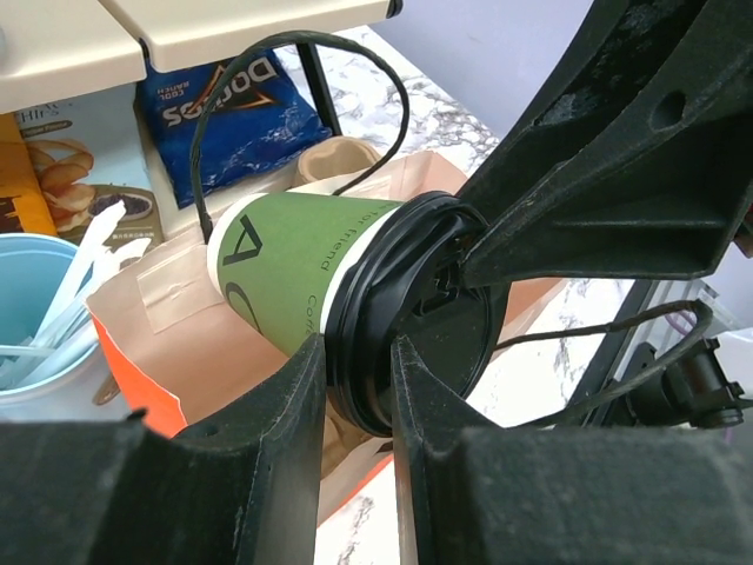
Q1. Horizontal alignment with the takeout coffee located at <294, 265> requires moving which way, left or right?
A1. I'm going with left.

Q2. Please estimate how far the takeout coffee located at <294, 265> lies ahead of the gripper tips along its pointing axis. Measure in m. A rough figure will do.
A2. Around 0.03 meters forward.

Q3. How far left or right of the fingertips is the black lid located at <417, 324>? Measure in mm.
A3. Should be 19 millimeters to the right.

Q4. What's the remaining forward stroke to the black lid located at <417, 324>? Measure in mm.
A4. I'd say 7 millimeters.

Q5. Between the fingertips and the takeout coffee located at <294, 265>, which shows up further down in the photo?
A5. In the photo, the fingertips appear further down.

